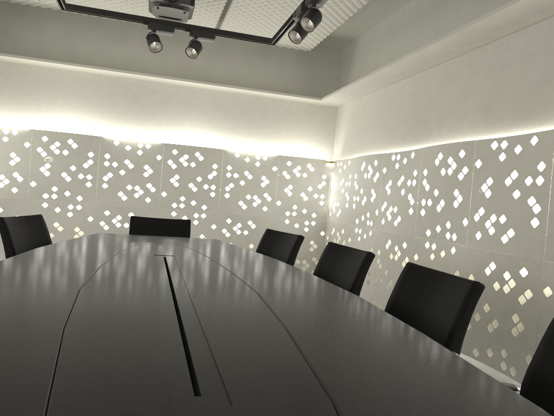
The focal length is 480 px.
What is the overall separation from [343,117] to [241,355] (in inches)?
178

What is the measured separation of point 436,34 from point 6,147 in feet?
12.6

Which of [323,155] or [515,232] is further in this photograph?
[323,155]

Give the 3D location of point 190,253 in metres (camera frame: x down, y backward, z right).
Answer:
(0.22, -2.33, -0.42)

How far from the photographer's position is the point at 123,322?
3.51 feet

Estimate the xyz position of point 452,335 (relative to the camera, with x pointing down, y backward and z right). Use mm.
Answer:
(383, -1441, 526)

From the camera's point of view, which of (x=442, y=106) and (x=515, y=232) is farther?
(x=442, y=106)

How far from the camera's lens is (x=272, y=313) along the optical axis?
1262 millimetres

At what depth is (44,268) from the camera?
5.39 feet

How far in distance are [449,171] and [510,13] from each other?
1092 mm

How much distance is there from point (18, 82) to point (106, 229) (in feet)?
5.26

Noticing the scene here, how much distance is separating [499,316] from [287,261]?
1.20m

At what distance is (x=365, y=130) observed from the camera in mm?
4616

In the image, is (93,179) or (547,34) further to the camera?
(93,179)

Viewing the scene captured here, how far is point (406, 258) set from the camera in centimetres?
374

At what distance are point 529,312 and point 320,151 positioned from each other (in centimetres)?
323

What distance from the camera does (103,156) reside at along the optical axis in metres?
4.62

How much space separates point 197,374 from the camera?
809mm

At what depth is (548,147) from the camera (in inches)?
94.5

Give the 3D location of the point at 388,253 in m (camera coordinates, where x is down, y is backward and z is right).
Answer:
(0.37, -3.85, 0.90)

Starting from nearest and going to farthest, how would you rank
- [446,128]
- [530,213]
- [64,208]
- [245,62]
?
[530,213], [446,128], [64,208], [245,62]

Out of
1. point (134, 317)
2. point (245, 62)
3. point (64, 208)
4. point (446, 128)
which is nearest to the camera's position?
point (134, 317)

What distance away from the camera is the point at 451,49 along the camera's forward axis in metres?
3.15
